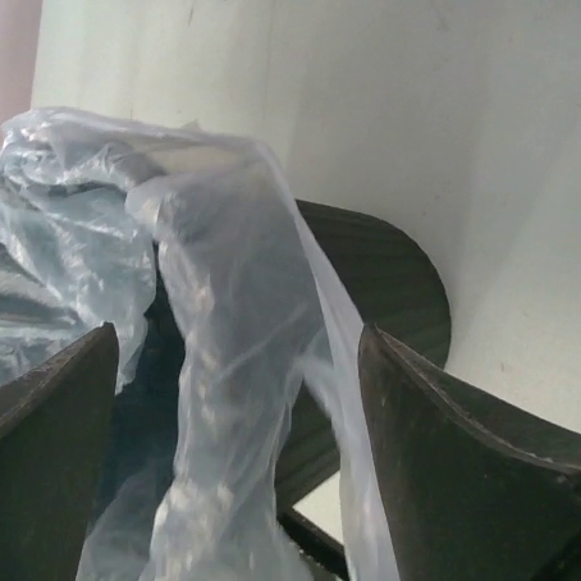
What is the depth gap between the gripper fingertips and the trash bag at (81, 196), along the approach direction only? 12.6 centimetres
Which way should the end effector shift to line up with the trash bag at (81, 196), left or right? left
